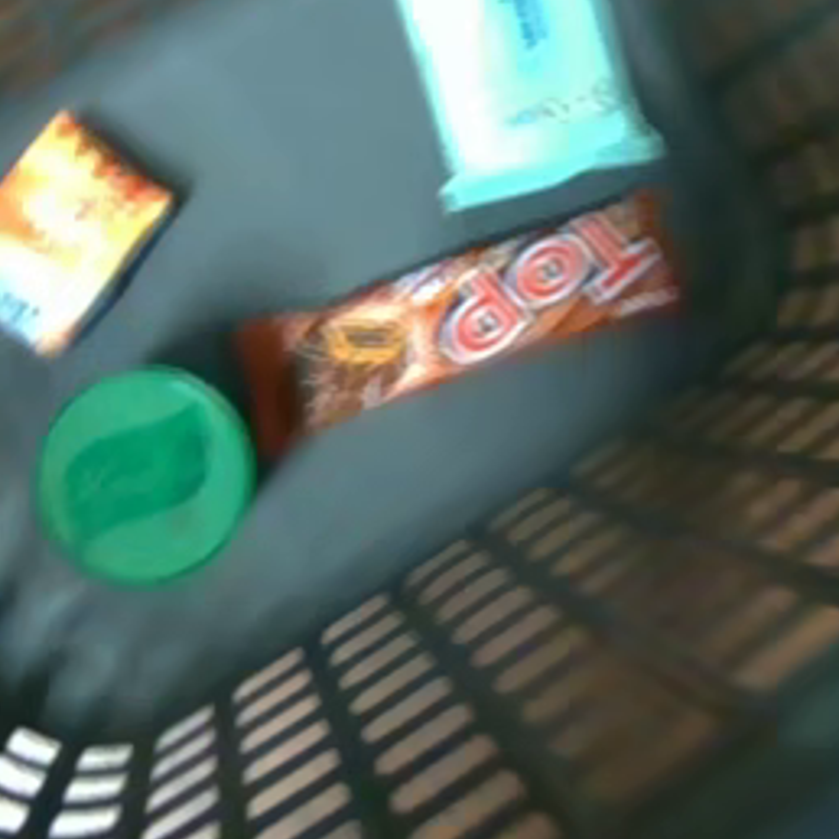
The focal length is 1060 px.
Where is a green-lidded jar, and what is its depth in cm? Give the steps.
Location: (147, 443)
Endpoints: (37, 476), (252, 476)
Span in the image = 252 - 37 = 215 px
True span ≈ 6.4 cm
Distance from the camera = focal length × true span / span in the image = 1060 × 6.4 / 215 = 31.6 cm
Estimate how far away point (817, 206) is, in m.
0.41
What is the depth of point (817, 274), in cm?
40.6
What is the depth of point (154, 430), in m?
0.32
